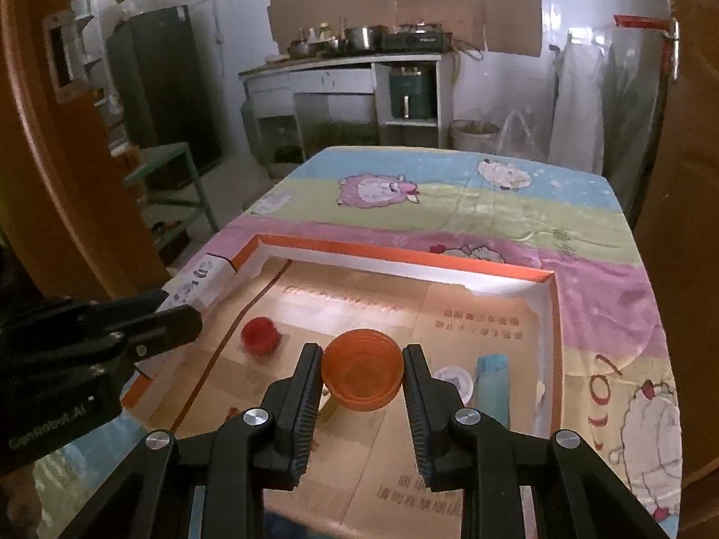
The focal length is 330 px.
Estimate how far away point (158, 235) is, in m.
1.513
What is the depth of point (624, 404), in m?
0.179
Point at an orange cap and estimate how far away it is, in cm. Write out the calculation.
Position in the image: (362, 376)
Opposite edges: (362, 328), (362, 411)
Apparent span = 411 - 328 = 83 px
Physical span ≈ 3.1 cm
Depth = focal length · physical span / apparent span = 330 · 3.1 / 83 = 12.3 cm
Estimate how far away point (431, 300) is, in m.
0.283
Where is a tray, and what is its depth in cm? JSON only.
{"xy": [404, 254], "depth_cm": 29.4}
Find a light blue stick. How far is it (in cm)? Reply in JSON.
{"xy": [492, 386], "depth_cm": 19.9}
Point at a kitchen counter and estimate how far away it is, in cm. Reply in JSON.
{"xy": [350, 60], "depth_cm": 140.1}
